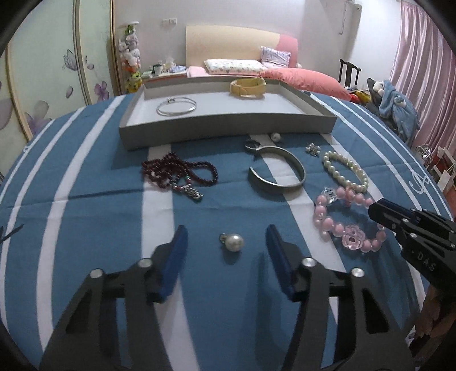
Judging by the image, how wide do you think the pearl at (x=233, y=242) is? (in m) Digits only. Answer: 0.016
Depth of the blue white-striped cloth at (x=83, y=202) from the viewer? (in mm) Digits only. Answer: 136
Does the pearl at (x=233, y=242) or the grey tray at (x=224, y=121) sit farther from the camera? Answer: grey tray
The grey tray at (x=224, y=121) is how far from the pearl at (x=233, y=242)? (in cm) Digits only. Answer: 14.2
